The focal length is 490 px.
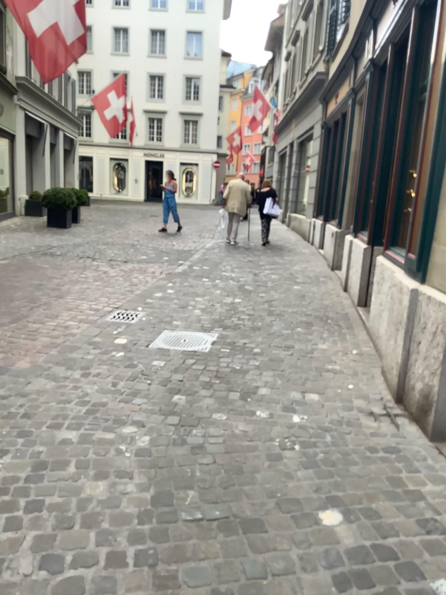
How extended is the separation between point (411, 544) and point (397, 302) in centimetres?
167

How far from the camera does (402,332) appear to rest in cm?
309

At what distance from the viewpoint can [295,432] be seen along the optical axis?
2773 millimetres

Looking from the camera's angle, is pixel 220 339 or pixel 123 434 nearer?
pixel 123 434

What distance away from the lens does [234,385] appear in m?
3.38

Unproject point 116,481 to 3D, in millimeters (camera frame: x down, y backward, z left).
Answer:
(871, -2238, 485)

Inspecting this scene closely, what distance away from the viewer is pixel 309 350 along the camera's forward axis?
13.6 ft

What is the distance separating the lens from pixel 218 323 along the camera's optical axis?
4867 mm

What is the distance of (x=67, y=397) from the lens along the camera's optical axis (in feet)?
10.1

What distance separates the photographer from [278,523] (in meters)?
2.01

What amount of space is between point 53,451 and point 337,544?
56.4 inches

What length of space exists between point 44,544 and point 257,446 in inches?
45.3

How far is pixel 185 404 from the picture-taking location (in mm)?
3059

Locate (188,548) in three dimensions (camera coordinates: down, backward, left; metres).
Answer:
(0.98, -1.86, 0.13)

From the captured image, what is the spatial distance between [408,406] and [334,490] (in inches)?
42.1

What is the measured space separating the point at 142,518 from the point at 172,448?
0.54 meters

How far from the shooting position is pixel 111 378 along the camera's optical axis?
338cm

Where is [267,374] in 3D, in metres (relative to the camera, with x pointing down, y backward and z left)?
(0.62, -3.62, -0.33)

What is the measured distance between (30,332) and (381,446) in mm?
3041
